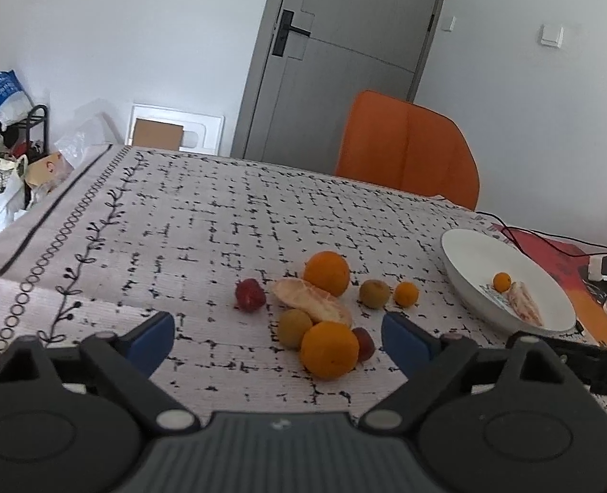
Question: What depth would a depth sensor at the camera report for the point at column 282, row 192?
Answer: About 48.6 centimetres

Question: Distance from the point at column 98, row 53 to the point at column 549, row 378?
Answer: About 189.3 centimetres

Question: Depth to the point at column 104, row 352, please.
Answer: About 7.8 centimetres

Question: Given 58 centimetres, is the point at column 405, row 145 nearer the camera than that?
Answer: No

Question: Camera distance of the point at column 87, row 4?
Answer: About 116.0 centimetres

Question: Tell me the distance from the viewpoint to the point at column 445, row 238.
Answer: About 41.2 centimetres

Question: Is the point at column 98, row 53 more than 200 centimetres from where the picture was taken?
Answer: No

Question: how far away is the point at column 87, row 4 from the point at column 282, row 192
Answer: About 161.1 centimetres

